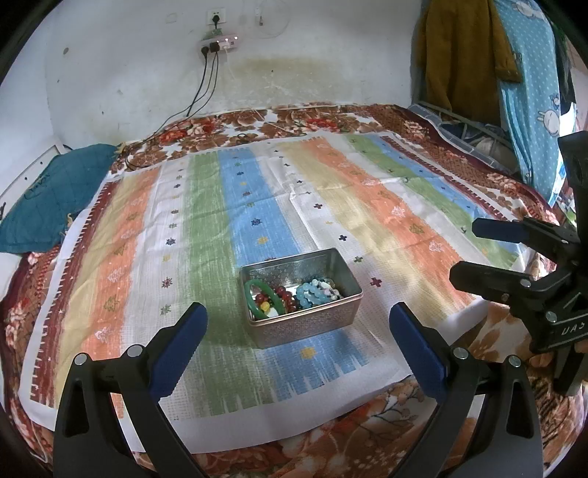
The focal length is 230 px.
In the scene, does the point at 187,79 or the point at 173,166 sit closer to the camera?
the point at 173,166

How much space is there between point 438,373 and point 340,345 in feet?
0.754

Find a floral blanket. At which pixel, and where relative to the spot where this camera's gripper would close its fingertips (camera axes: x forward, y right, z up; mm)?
[257,121], offset (783, -183, 585)

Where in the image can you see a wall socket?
(219, 40)

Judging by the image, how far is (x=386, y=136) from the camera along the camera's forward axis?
0.934 m

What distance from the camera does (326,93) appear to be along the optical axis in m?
1.009

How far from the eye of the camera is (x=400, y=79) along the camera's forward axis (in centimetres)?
102.0

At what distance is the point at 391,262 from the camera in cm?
38.0

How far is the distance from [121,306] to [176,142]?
2.548 ft

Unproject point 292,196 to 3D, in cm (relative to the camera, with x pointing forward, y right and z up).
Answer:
(52.7, -1.3, 11.0)

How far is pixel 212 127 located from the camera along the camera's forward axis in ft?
2.920

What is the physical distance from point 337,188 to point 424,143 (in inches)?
29.31

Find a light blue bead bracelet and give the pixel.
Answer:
(311, 294)

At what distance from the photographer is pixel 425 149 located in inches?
35.12

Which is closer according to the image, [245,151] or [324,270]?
[324,270]

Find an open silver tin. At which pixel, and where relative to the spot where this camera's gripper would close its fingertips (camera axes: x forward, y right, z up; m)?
(327, 319), offset (0.138, 0.037, -0.060)

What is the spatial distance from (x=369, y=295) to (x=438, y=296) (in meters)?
0.129

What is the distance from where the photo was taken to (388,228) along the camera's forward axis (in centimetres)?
45.5

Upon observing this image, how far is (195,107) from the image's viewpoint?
2.780 ft

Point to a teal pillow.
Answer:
(48, 191)

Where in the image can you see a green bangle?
[262, 296]

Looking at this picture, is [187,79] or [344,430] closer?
[344,430]

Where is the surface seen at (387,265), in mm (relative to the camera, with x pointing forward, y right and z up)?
(372, 157, -40)
